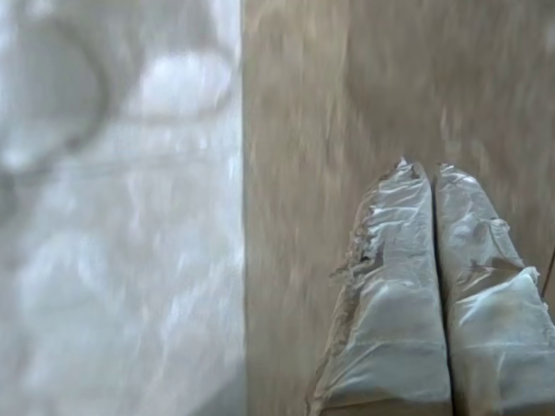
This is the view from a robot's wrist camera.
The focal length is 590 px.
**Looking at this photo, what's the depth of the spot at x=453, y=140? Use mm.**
Close to 330 mm.

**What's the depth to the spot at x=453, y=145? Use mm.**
Looks like 330 mm.

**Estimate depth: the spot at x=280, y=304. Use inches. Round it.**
The spot at x=280, y=304 sits about 25 in away.

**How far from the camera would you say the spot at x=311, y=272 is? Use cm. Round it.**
It's roughly 56 cm from the lens.

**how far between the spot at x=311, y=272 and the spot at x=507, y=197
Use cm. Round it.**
They're about 28 cm apart.

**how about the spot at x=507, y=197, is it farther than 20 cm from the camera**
yep

